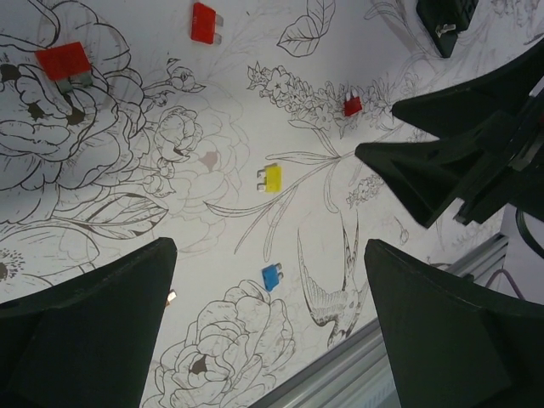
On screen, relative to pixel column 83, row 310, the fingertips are higher.
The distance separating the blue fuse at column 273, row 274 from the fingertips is 12.8 centimeters.
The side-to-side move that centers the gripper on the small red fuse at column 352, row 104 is 7.4 centimeters to the right.
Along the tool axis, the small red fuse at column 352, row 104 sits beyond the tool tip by 16.4 centimeters.
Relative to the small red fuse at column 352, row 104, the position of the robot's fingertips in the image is lower.
